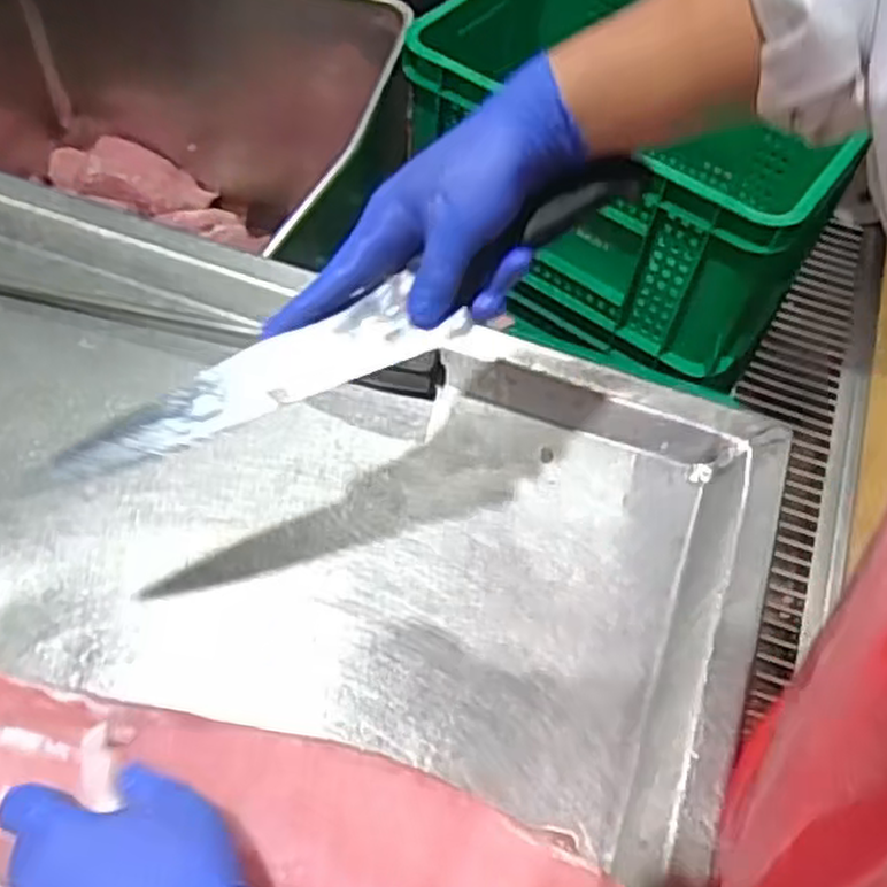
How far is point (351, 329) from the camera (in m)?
0.454
